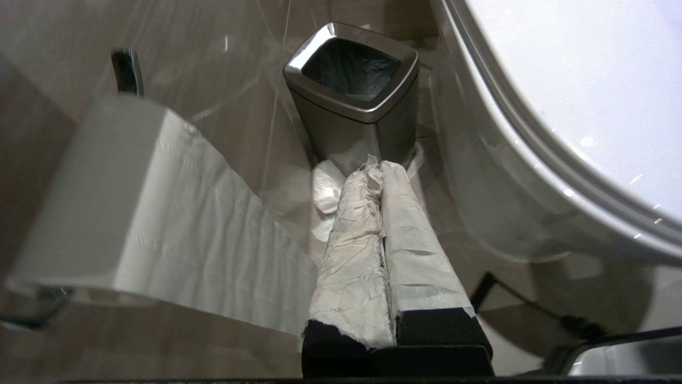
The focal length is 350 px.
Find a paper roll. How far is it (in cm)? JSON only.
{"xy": [157, 230], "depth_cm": 18.1}
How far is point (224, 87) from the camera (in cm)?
43.7
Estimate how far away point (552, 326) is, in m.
0.62
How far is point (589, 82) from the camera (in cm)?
33.9
